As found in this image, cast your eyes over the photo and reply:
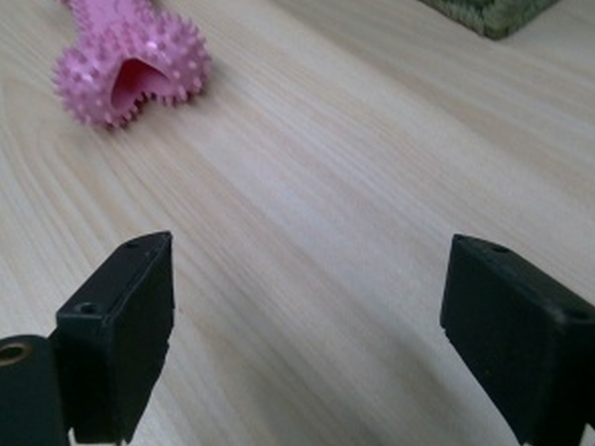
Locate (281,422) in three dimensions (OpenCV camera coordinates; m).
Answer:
(-0.004, 0.054, 0.117)

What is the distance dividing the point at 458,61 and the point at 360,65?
3.7 cm

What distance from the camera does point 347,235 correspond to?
14.2 centimetres

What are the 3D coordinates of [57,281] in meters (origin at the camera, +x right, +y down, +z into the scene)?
(-0.081, 0.020, 0.142)

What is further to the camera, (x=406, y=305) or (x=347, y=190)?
(x=347, y=190)

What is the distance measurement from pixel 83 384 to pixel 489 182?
132mm

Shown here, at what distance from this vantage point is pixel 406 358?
0.403 ft

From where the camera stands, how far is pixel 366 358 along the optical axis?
0.124 m

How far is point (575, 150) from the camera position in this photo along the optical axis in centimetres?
15.1

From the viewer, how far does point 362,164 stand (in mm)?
155

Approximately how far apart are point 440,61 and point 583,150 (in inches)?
2.35

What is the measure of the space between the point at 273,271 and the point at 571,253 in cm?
8.8

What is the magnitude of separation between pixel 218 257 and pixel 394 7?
0.439ft

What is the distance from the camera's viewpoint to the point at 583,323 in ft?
0.217

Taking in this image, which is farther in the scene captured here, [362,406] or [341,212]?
[341,212]

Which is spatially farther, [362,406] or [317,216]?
[317,216]

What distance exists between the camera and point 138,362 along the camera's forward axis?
72mm

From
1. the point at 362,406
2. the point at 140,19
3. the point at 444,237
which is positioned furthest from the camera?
the point at 140,19

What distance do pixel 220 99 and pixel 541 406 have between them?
0.148m

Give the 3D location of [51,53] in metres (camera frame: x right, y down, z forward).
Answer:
(-0.116, -0.080, 0.199)

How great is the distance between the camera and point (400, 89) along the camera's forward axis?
0.170 metres

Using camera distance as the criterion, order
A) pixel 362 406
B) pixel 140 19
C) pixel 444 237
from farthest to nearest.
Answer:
pixel 140 19, pixel 444 237, pixel 362 406

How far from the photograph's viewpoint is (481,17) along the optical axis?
174 mm
